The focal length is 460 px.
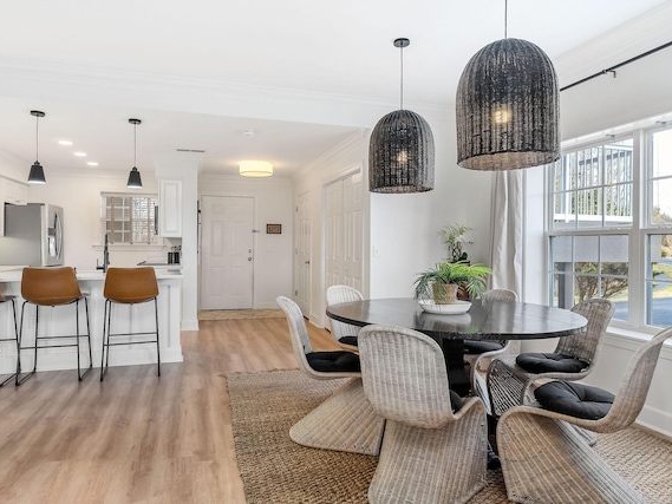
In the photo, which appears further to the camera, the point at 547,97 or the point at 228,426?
the point at 228,426

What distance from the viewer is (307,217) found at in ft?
22.8

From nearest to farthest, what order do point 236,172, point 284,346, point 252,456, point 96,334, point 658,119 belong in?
point 252,456 < point 658,119 < point 96,334 < point 284,346 < point 236,172

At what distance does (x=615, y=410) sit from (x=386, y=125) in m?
1.78

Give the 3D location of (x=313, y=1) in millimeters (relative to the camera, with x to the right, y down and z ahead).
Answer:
(-133, -1477, 2704)

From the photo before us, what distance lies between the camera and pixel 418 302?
2.76m

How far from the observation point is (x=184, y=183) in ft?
19.1

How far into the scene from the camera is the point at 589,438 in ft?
8.45

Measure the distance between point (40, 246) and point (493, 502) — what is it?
20.5ft

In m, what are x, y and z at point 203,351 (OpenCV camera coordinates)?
(-1.39, 1.04, 4.77)

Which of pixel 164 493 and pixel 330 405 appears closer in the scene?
pixel 164 493

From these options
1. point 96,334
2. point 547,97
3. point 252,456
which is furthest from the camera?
point 96,334

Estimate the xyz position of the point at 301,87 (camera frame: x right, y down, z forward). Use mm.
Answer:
(-310, -1478, 4126)

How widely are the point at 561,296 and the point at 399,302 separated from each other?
1.67m

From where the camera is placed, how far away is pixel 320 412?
2.69m

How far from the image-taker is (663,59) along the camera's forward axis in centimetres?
282

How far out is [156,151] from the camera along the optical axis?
5594mm

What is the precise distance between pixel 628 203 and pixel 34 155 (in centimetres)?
662

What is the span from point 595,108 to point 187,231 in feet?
15.0

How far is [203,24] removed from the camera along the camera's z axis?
9.67 feet

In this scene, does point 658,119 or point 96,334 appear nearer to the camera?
point 658,119

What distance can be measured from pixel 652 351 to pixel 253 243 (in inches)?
262

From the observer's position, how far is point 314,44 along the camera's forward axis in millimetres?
3243
